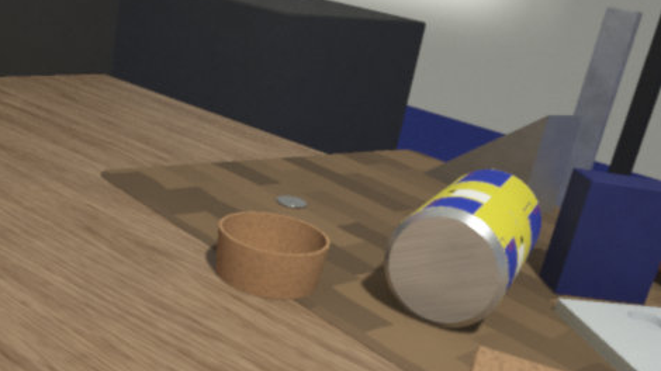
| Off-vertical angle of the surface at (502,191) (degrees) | 74 |
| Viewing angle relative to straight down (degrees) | 74 |
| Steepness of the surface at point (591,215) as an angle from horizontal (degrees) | 90 |
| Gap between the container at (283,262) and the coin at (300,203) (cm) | 9.7 |
